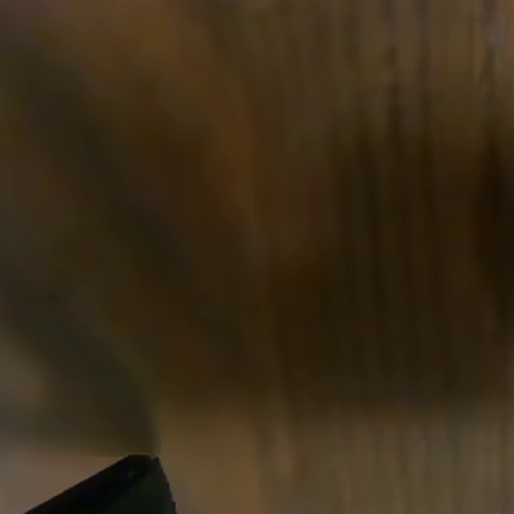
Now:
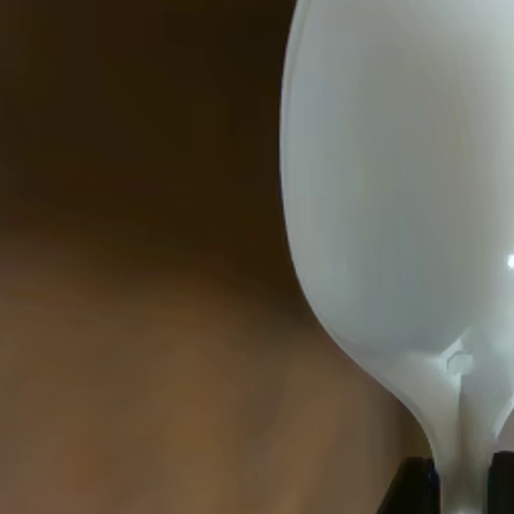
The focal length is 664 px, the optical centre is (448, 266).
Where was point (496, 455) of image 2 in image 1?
on the gripper
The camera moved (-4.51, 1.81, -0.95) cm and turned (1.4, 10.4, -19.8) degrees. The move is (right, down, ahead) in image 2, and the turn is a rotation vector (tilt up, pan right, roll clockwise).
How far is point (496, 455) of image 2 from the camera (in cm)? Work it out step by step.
In image 1: it moves with the camera, so can't triangulate
Depth ≈ 9.0 cm
